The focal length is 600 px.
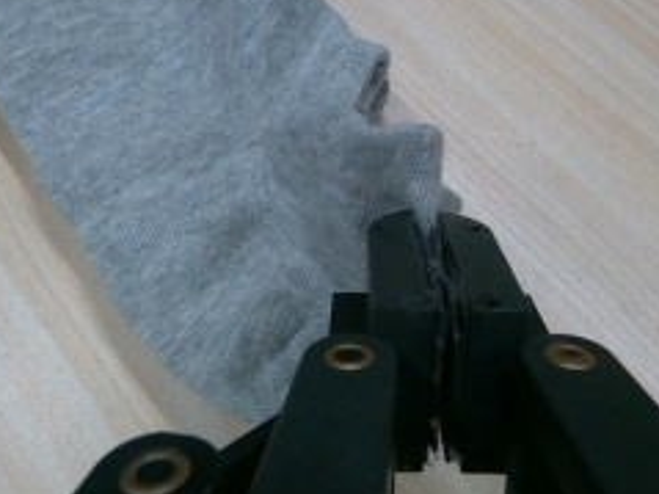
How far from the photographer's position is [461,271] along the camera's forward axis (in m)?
0.080

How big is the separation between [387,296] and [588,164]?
3.96 inches

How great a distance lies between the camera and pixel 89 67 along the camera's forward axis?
0.155 meters

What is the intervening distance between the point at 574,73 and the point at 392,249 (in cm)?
10.8

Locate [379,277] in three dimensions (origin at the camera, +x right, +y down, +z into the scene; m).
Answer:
(0.007, 0.004, 0.081)

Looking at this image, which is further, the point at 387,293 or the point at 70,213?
the point at 70,213

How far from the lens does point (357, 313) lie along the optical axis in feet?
0.273

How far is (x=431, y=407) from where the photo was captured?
0.078 metres

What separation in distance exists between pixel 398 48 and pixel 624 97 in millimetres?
64

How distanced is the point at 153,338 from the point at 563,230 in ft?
0.320

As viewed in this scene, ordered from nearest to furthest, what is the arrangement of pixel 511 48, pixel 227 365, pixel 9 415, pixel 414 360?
pixel 414 360
pixel 227 365
pixel 9 415
pixel 511 48

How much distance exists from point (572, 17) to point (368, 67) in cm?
7.7

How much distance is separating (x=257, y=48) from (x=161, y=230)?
0.166ft

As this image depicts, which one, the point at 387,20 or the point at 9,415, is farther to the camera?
the point at 387,20

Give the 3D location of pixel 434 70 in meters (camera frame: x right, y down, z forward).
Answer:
(0.029, -0.049, 0.163)

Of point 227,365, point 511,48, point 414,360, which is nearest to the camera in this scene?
point 414,360

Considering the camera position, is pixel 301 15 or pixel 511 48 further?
pixel 511 48

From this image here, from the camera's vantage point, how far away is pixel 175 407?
0.120 meters

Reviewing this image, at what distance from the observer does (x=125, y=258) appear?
0.120 metres

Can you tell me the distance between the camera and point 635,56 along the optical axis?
164 millimetres

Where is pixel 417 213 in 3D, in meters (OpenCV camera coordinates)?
(0.015, -0.006, 0.101)

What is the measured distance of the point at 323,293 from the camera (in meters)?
0.115

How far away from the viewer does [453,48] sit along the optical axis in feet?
0.543
